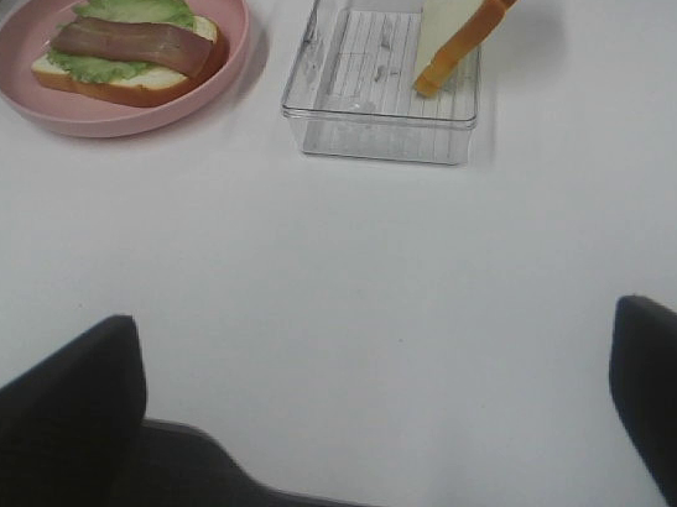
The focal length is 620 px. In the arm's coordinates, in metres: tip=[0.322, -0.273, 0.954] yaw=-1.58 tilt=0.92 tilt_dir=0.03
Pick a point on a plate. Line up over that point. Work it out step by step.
Plate: pixel (72, 114)
Going straight down, the gripper lands at: (381, 485)
Error right in the image ≈ -0.231 m
Error up in the image ≈ 0.264 m
Image right, in the arm's axes = (cos(yaw), sin(yaw)) = (cos(-1.58), sin(-1.58)) = (-0.009, -1.000)
Image up, in the arm's axes = (-sin(yaw), cos(yaw)) = (1.000, -0.009)
Move = error right * image right + error up * image up = -0.231 * (-0.009, -1.000) + 0.264 * (1.000, -0.009) = (0.266, 0.229) m
New position = tip + move = (0.322, -0.273) + (0.266, 0.229) = (0.588, -0.044) m
Length of the move = sqrt(0.266^2 + 0.229^2) = 0.351 m
Lined up already (within 0.02 m)? 0.351 >= 0.02, so no
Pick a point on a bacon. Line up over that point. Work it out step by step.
Bacon: pixel (171, 46)
Going straight down, the gripper lands at: (381, 485)
Error right in the image ≈ -0.153 m
Error up in the image ≈ 0.304 m
Image right, in the arm's axes = (cos(yaw), sin(yaw)) = (cos(-1.58), sin(-1.58)) = (-0.009, -1.000)
Image up, in the arm's axes = (-sin(yaw), cos(yaw)) = (1.000, -0.009)
Move = error right * image right + error up * image up = -0.153 * (-0.009, -1.000) + 0.304 * (1.000, -0.009) = (0.305, 0.150) m
New position = tip + move = (0.322, -0.273) + (0.305, 0.150) = (0.627, -0.123) m
Length of the move = sqrt(0.305^2 + 0.150^2) = 0.340 m
Lined up already (within 0.02 m)? 0.340 >= 0.02, so no
